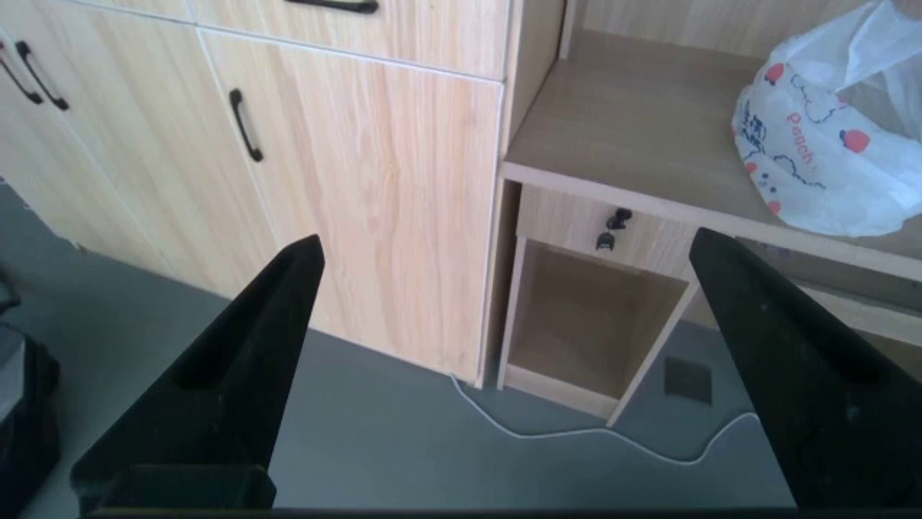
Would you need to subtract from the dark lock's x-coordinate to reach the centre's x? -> yes
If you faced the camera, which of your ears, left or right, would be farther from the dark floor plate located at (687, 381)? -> right
